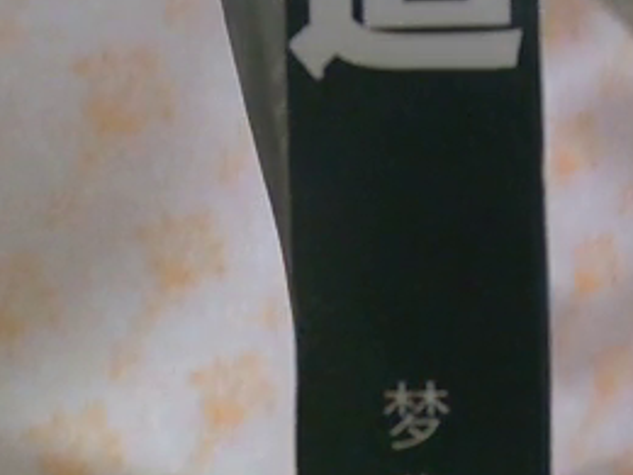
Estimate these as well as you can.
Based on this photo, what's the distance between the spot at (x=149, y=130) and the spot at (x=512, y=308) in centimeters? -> 49.4 cm
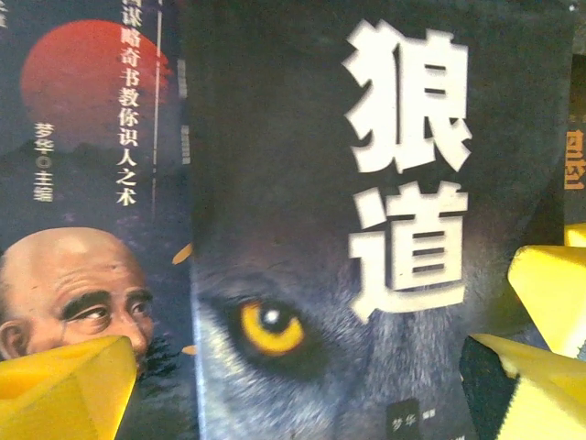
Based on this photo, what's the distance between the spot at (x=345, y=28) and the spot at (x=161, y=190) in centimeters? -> 7.4 cm
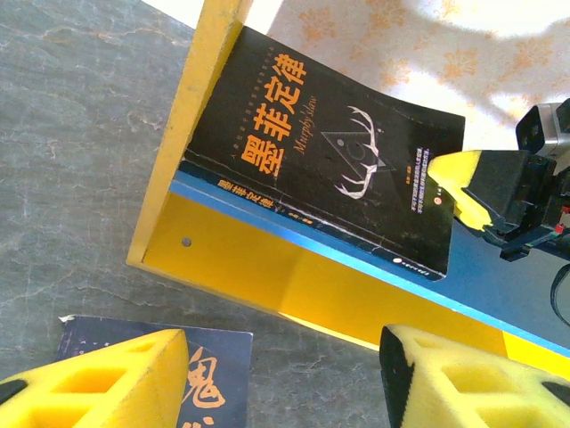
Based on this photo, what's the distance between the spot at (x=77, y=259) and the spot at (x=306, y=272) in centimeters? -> 22.3 cm
